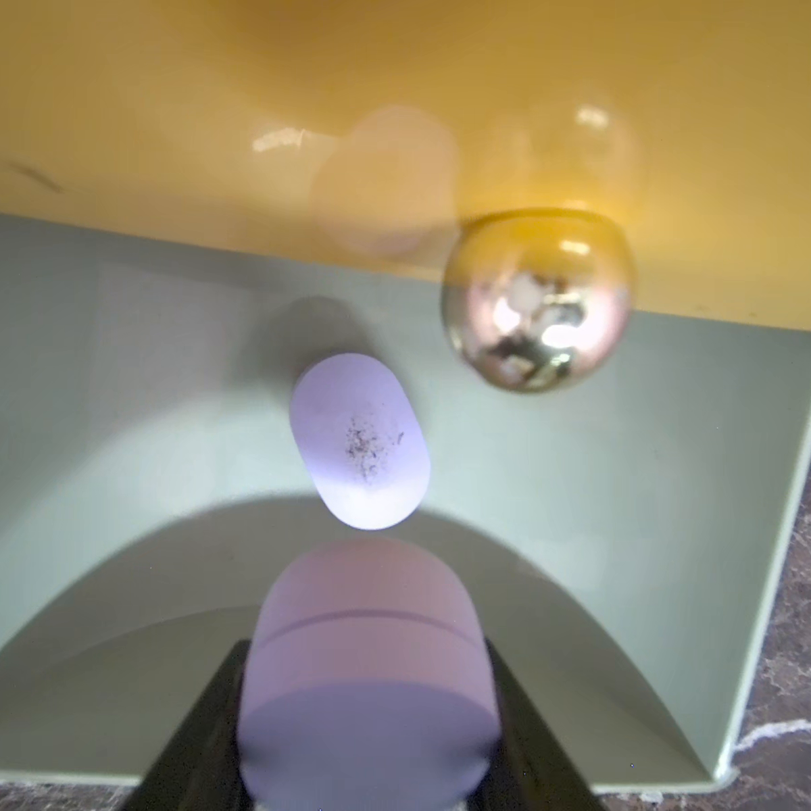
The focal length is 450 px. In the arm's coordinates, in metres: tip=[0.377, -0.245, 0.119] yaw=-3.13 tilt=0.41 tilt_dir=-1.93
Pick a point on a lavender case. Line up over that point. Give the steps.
Lavender case: at (364, 667)
Spot straight below the gripper: (362, 661)
Error right in the picture ~ -0.004 m
Error up in the picture ~ 0.017 m
Picture right, in the arm's axes = (cos(yaw), sin(yaw)) = (cos(-3.13), sin(-3.13)) = (-1.000, -0.012)
Picture up, in the arm's axes = (-sin(yaw), cos(yaw)) = (0.012, -1.000)
Move = error right * picture right + error up * picture up = -0.004 * (-1.000, -0.012) + 0.017 * (0.012, -1.000) = (0.004, -0.017) m
Target = tip + move = (0.377, -0.245) + (0.004, -0.017) = (0.381, -0.262) m
Length of the move = sqrt(0.004**2 + (-0.017)**2) = 0.017 m
Lined up already (within 0.02 m)? 0.017 < 0.02, so yes
